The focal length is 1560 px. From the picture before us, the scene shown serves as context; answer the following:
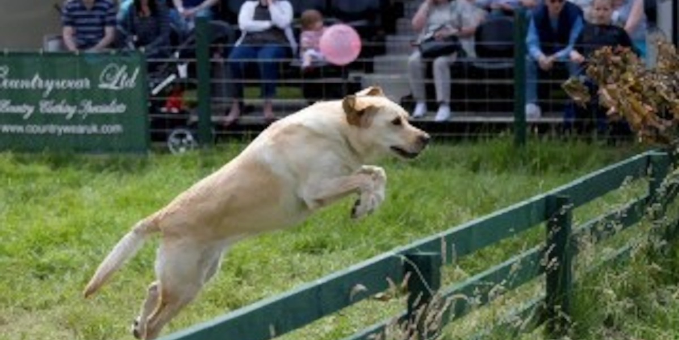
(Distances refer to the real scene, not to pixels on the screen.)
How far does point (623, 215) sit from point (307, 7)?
8.71 metres

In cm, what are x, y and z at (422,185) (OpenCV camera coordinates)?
(64, 12, 1201)

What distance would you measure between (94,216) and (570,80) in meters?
3.82

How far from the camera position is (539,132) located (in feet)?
47.1

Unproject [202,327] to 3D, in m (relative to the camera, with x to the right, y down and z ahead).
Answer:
(-0.36, 0.42, 4.16)

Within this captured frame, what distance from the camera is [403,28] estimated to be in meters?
16.7

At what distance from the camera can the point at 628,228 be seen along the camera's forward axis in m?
8.31

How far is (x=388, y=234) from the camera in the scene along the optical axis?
10.3 meters

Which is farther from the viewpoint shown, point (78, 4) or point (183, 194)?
point (78, 4)

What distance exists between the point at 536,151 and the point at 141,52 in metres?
3.78

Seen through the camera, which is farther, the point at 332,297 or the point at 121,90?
the point at 121,90

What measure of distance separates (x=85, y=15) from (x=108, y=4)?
27 cm

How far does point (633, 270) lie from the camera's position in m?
7.73

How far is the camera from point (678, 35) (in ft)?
47.2

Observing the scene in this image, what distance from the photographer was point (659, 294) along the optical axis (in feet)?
25.3

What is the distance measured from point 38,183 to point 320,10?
4.55m

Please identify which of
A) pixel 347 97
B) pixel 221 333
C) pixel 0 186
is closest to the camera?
pixel 221 333

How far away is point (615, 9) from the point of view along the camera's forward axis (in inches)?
573

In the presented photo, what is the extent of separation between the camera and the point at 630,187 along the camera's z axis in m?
8.68

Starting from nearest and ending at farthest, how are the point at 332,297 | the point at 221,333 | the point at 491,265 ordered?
the point at 221,333 < the point at 332,297 < the point at 491,265

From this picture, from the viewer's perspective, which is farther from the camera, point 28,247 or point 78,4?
point 78,4

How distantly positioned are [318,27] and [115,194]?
384cm

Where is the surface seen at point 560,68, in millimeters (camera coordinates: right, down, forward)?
(2027, -928, 14344)
